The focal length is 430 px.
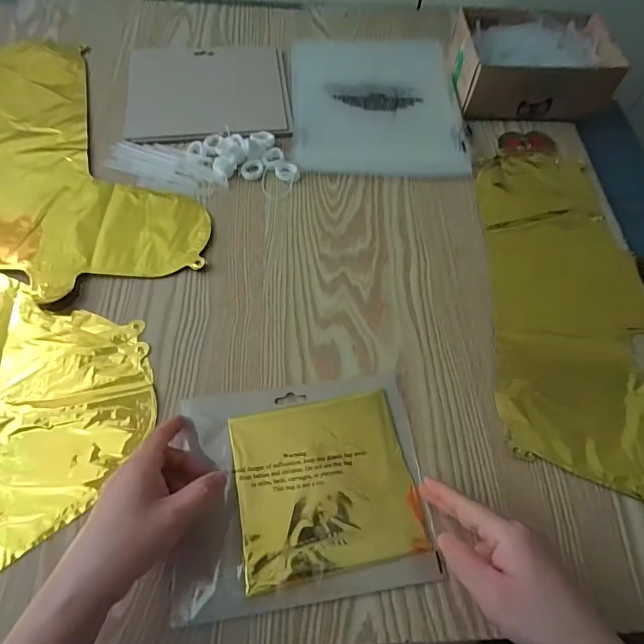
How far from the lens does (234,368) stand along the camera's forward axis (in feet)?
1.293

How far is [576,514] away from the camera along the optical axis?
0.349 m

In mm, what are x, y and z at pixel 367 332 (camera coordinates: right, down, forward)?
(44, 10, 416)

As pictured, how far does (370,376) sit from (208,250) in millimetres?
211

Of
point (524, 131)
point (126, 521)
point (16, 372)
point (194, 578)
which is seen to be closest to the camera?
point (126, 521)

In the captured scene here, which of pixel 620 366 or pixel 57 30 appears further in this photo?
pixel 57 30

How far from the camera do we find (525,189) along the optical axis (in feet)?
1.665

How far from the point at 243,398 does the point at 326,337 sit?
3.76 inches

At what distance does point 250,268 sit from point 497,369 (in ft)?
0.857

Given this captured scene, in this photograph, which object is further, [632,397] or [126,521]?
[632,397]

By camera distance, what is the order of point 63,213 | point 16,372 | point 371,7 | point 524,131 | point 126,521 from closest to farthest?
point 126,521
point 16,372
point 63,213
point 524,131
point 371,7

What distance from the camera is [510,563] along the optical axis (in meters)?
0.267

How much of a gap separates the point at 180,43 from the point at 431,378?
586 millimetres

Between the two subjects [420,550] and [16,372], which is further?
[16,372]

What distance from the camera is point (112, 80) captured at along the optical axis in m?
0.570

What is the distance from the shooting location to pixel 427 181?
20.16 inches

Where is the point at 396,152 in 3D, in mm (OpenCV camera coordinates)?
(91, -208, 527)

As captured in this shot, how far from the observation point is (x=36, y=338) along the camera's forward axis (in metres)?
0.396

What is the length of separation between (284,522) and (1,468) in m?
0.231

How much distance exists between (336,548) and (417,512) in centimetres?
7.0

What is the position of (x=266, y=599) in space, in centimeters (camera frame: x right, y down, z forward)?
(-4.0, 19.9, 31.0)

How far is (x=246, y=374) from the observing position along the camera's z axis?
1.285 ft

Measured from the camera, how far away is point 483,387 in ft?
1.298
